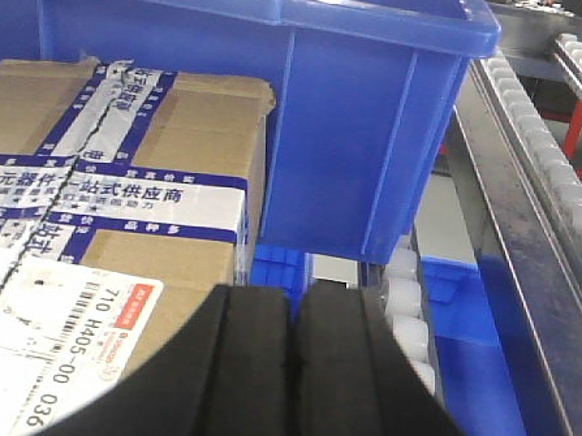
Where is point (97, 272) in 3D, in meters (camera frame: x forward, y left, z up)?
(0.243, 0.073, -0.021)

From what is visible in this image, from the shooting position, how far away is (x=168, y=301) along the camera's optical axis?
9.48 inches

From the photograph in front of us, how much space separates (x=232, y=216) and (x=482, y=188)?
12.56 inches

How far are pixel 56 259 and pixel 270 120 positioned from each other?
0.524 ft

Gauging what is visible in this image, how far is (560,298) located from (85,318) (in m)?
0.312

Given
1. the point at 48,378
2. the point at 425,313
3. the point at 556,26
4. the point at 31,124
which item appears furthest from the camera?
the point at 556,26

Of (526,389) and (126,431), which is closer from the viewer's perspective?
(126,431)

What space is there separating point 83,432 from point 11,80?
31.6 centimetres

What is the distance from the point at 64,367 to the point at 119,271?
0.043m

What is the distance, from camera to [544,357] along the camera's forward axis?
37.1 centimetres

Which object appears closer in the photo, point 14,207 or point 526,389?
point 14,207

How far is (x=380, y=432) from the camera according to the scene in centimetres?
7.8

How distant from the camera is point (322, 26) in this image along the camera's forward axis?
1.056 feet

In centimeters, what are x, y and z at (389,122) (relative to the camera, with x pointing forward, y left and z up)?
(36.6, -5.6, 5.4)

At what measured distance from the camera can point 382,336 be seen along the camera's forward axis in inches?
3.98

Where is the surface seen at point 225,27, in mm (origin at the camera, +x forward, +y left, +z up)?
(340, 35, 102)

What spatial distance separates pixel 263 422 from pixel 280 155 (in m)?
0.306

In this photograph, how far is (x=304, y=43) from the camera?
0.339 meters

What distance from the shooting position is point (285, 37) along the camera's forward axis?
0.338m

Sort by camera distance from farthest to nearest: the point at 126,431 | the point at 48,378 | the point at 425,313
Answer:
the point at 425,313 → the point at 48,378 → the point at 126,431

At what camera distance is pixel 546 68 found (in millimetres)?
1019

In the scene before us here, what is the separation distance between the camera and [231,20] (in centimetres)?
33.7

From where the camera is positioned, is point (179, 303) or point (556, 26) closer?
point (179, 303)
